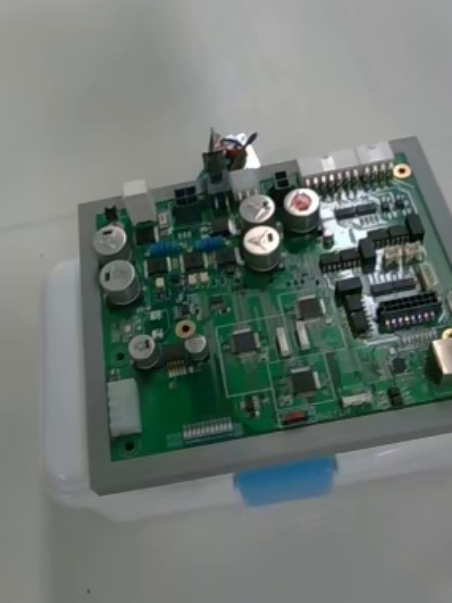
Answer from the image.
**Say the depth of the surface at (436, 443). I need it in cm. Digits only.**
32.5

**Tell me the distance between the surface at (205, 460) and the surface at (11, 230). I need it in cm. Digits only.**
34.9

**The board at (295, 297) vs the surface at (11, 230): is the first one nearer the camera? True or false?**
True

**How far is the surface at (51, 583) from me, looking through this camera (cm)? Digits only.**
38.4

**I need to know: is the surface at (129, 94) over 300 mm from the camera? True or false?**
True

